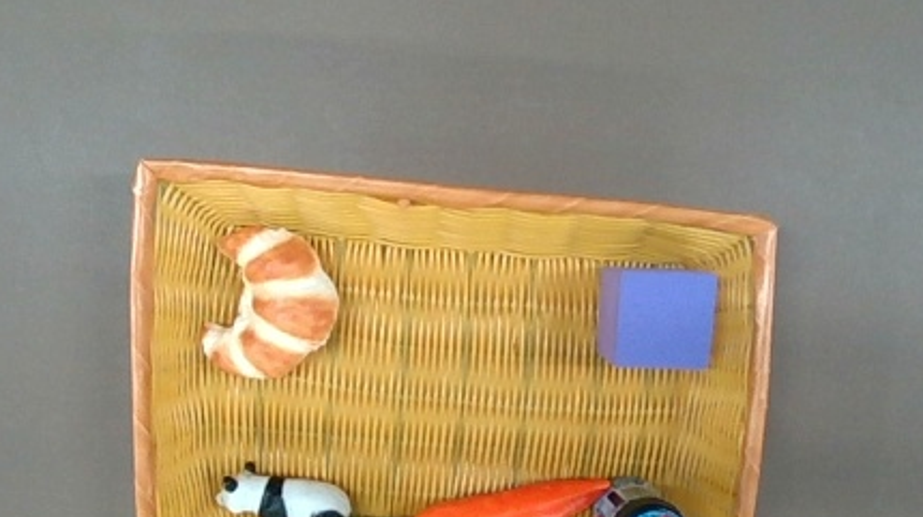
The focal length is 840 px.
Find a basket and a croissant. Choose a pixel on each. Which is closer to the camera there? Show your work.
Basket: pixel (458, 382), depth ≈ 58.2 cm
Croissant: pixel (286, 309), depth ≈ 52.2 cm
Comparison: 52.2 < 58.2
Answer: croissant
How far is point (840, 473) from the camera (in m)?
0.609
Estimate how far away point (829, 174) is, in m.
0.574
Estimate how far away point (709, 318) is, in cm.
51.8
